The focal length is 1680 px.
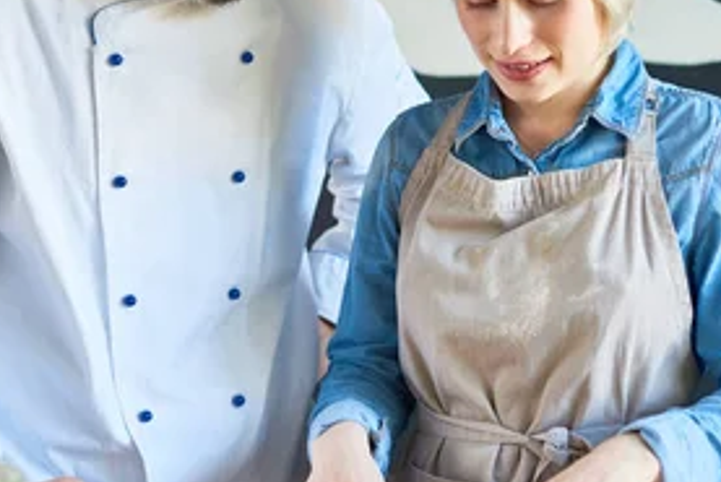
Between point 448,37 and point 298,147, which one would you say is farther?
point 448,37

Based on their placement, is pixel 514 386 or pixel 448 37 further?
pixel 448 37

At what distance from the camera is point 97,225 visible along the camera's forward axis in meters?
2.00

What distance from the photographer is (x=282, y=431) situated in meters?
2.10

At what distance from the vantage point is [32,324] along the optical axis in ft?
6.68

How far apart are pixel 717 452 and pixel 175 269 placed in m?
0.69

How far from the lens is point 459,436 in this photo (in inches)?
72.5

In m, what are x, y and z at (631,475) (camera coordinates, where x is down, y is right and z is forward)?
(0.22, 0.25, 1.59)

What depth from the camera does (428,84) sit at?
311cm

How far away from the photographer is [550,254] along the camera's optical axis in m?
1.79

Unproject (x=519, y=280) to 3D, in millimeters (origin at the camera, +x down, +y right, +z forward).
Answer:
(41, 167, 1795)

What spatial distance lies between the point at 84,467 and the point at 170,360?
0.17 metres

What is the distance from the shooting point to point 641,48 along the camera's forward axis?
9.87 feet

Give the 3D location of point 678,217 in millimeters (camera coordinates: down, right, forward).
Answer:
(-25, 328, 1769)

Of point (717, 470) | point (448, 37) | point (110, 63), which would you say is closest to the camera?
point (717, 470)

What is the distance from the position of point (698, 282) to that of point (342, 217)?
2.00 ft

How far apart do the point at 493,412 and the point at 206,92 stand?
0.54 m

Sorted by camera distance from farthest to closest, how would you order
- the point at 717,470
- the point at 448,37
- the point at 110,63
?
the point at 448,37
the point at 110,63
the point at 717,470

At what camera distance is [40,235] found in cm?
197

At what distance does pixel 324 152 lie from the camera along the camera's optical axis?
216cm

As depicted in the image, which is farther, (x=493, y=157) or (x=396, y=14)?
(x=396, y=14)

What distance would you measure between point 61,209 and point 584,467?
0.74 metres

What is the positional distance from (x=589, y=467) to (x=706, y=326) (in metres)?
0.27
